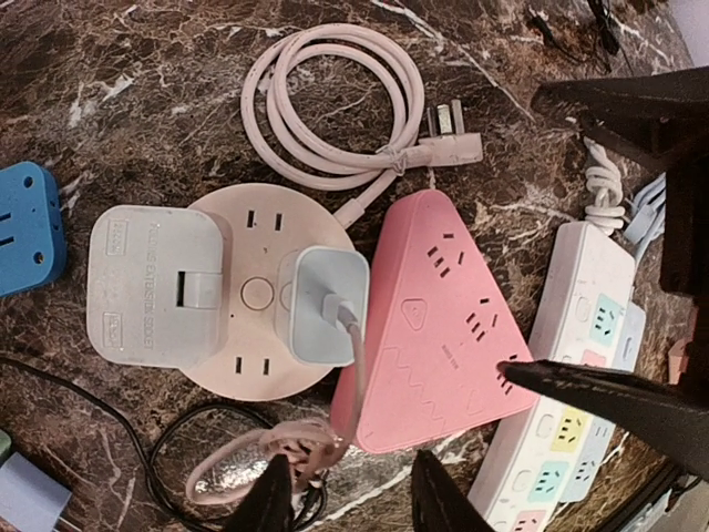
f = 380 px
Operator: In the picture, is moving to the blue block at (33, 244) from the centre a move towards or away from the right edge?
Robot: Away from
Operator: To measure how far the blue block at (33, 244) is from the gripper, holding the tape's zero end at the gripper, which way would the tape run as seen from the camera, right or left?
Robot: Left
